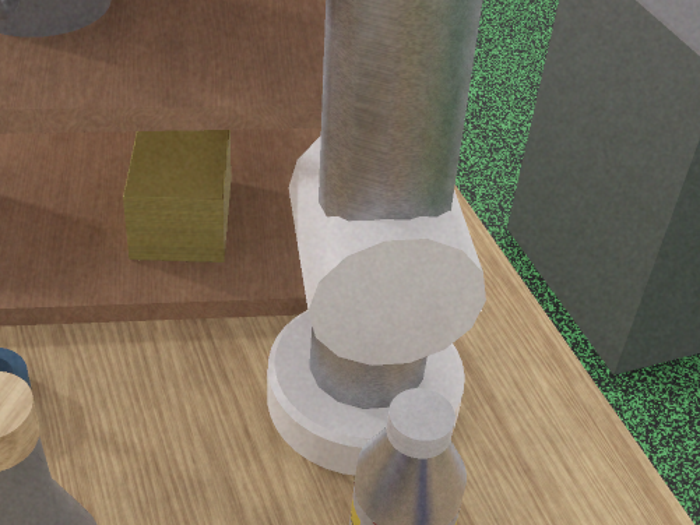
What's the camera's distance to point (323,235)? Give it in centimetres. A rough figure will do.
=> 52 centimetres
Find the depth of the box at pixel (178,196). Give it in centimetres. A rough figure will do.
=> 67 centimetres
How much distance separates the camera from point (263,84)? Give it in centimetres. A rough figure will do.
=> 60 centimetres
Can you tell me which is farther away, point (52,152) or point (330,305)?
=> point (52,152)
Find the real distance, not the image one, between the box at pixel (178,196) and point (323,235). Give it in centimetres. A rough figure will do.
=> 18 centimetres
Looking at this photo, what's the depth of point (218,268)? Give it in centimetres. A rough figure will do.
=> 71 centimetres
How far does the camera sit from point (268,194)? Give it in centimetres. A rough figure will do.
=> 77 centimetres
